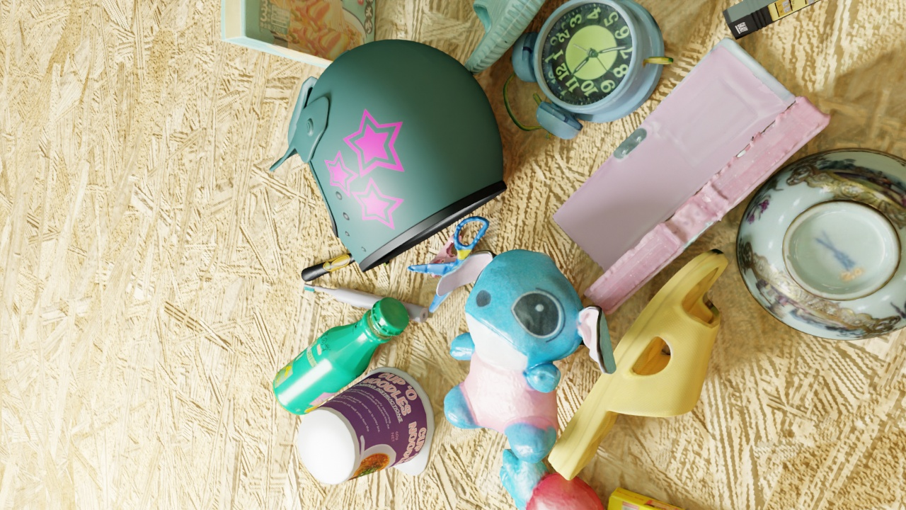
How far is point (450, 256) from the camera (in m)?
0.717
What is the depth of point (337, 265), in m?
0.800
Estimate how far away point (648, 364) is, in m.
0.543
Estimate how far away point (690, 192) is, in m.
0.512
